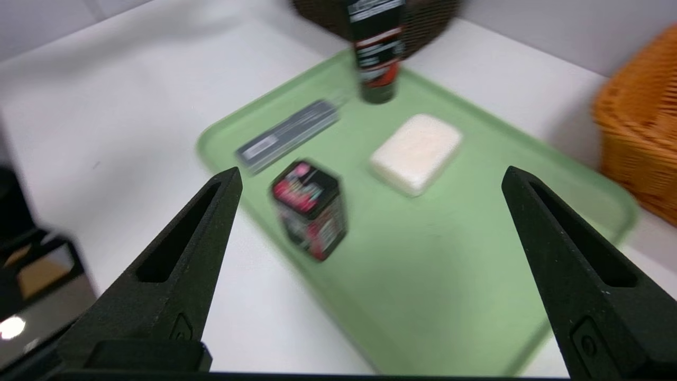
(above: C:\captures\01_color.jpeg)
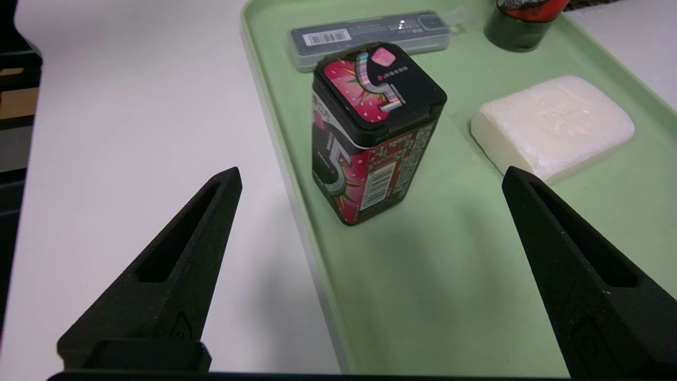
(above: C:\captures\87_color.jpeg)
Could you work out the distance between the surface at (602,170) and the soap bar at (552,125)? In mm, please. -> Somewhere around 65 millimetres.
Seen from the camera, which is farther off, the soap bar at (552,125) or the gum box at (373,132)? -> The farther one is the soap bar.
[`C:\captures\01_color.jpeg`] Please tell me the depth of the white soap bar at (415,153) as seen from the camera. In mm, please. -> Looks like 335 millimetres.
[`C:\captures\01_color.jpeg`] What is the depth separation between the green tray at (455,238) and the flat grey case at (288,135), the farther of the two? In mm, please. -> The gap is 71 millimetres.
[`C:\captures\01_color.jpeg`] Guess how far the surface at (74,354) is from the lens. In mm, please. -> The surface at (74,354) sits about 62 millimetres away.
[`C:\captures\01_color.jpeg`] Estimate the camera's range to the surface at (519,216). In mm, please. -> 117 millimetres.
